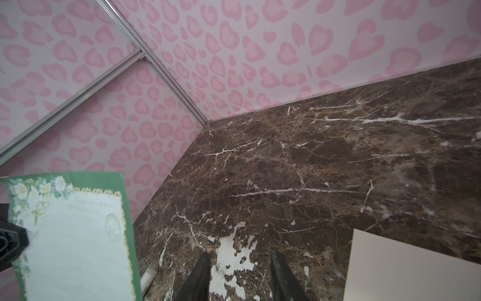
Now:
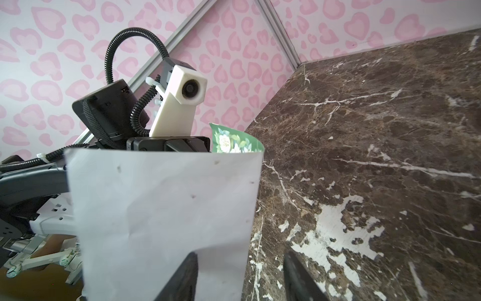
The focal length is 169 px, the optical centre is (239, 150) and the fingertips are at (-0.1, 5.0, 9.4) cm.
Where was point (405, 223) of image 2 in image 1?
[267, 232]
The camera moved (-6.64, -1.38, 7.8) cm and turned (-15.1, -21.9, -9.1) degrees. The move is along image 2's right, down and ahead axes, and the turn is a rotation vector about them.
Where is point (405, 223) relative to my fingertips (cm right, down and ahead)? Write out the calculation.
In image 1: (267, 232)
Lens distortion: small
Corrected for the turn = (267, 232) rotated by (15.1, 21.9, 9.1) degrees = (324, 197)
Shift in x = 324 - 405 = -81 px
Pixels from centre = 324 - 239 = 85 px
Depth = (focal length · move right - pixels from centre · move ahead) / shift = (169 · (-6.64) - 85 · 7.8) / (-81) = (-1122.16 - 663) / (-81) = -1785.16 / (-81) = 22.0 cm
Right of the camera ≈ 21.8 cm
Down from the camera ≈ 8.9 cm
From the fingertips = (right, down, depth) - fingertips = (21.8, 8.9, 22.0) - (-0.1, 5.0, 9.4) = (21.9, 3.9, 12.6) cm
Between the fingers? no
